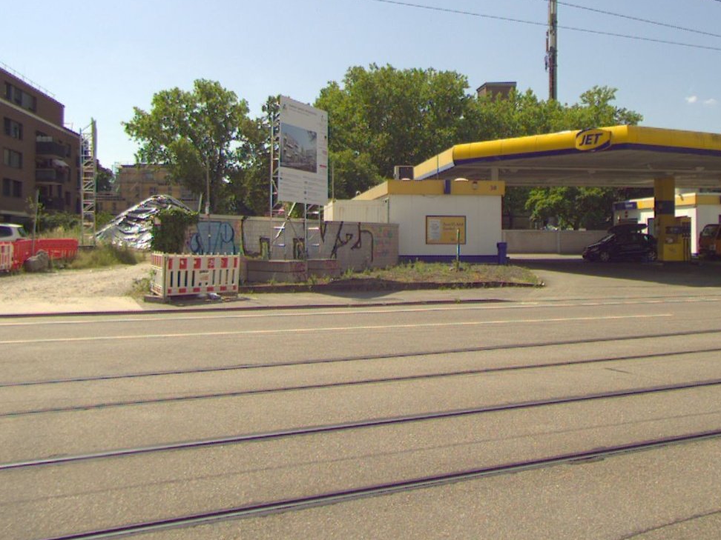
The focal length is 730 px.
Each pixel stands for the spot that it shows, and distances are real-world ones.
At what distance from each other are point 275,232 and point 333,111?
51205mm

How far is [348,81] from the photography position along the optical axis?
73.7 m

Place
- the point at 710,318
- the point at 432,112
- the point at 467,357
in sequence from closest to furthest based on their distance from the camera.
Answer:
1. the point at 467,357
2. the point at 710,318
3. the point at 432,112

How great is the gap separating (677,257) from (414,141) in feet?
126

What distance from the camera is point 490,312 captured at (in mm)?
14002

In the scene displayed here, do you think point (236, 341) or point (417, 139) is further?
point (417, 139)

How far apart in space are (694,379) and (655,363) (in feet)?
2.22

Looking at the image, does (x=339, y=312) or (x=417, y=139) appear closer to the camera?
(x=339, y=312)

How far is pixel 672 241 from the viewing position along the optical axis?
37102 millimetres

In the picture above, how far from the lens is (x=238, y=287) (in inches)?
775

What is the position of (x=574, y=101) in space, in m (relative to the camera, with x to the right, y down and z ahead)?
(22.61, -17.17, 76.48)

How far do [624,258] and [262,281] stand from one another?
23101 millimetres

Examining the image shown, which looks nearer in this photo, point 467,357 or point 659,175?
point 467,357

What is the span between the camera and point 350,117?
7496cm

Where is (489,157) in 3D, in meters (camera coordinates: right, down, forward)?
(6.13, -5.20, 34.73)

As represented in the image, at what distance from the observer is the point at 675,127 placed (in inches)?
1142

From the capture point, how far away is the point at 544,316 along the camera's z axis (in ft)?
44.3

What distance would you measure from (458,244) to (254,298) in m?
16.8

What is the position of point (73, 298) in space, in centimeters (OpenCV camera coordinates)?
(-649, 62, 1650)

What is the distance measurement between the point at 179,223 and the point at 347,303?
5620 millimetres

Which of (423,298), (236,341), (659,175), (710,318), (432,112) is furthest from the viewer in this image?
(432,112)

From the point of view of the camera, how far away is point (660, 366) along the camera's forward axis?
8.42m

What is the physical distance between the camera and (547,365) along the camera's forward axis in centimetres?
845
